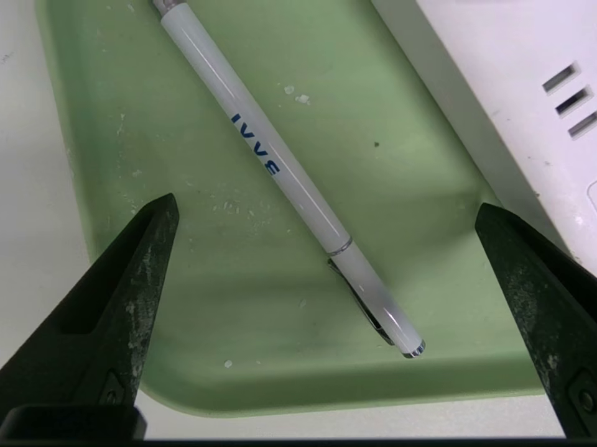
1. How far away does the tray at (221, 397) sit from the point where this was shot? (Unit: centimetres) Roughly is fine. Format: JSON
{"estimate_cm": 14}
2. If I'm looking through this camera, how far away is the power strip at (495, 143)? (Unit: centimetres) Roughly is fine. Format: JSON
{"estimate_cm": 10}
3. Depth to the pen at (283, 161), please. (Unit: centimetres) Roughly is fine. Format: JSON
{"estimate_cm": 12}
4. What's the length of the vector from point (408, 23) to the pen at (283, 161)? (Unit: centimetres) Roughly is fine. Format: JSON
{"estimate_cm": 5}
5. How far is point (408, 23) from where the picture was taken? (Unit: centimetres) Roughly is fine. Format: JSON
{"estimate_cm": 10}
